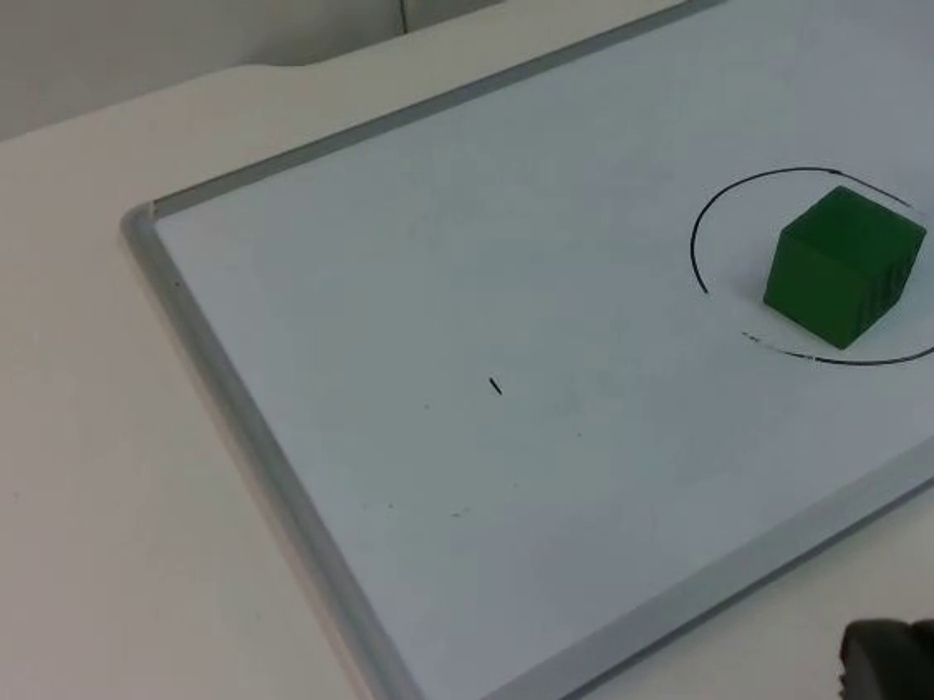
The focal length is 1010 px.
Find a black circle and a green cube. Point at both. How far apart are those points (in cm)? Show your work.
Black circle: pixel (795, 169), depth ~ 60.4 cm
Green cube: pixel (847, 255), depth ~ 48.4 cm
Difference across the image ~ 7.0 cm
Depth difference = 60.4 - 48.4 = 12.0 cm
Distance = sqrt(difference across the image**2 + depth difference**2) = sqrt(7.0**2 + 12.0**2) = 13.9 cm
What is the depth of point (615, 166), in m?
0.613
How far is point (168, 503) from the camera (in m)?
0.470
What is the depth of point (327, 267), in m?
0.568
